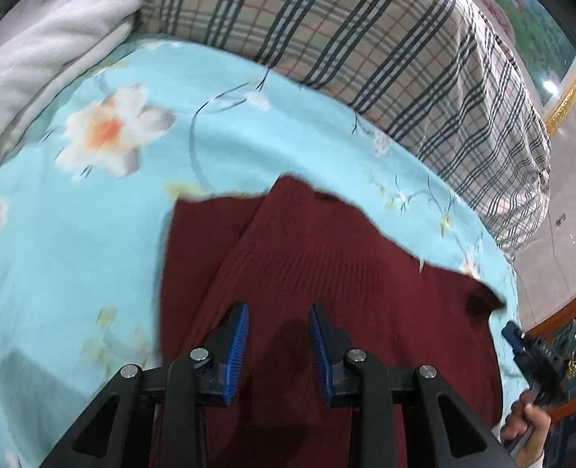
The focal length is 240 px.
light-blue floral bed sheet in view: YES
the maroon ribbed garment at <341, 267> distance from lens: 162 mm
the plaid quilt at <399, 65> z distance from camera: 263 mm
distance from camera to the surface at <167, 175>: 161 mm
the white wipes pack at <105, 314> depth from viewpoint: no white wipes pack in view
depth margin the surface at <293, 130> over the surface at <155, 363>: 162 mm
